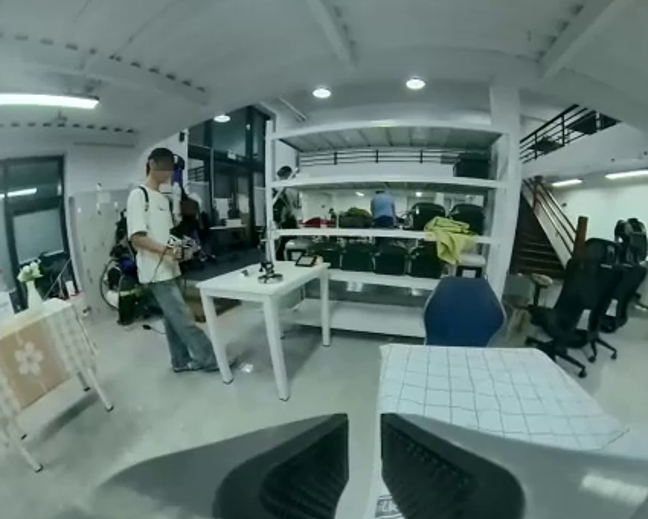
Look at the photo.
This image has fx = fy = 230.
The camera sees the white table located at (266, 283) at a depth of 1.3m.
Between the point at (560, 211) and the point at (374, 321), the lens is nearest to the point at (374, 321).
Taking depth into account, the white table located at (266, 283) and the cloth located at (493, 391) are 1.2m apart.
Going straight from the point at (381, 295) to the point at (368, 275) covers 0.7m.
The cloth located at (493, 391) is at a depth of 0.5m.
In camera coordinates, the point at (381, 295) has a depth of 2.5m.
